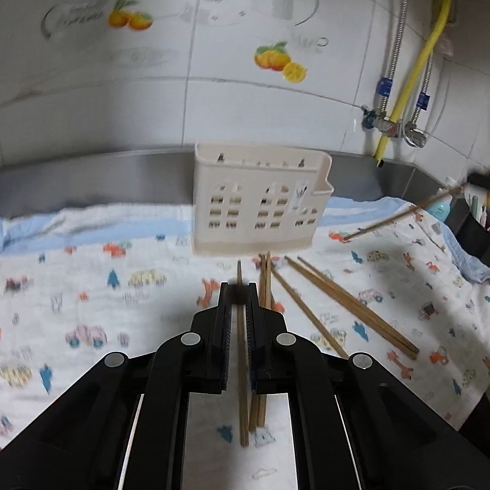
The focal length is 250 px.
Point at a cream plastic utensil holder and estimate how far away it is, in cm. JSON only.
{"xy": [260, 199], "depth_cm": 30.7}
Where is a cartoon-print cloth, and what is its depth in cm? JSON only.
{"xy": [47, 313], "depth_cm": 22.3}
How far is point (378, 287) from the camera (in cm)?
34.2
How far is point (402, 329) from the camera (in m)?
0.279
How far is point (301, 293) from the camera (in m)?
0.318
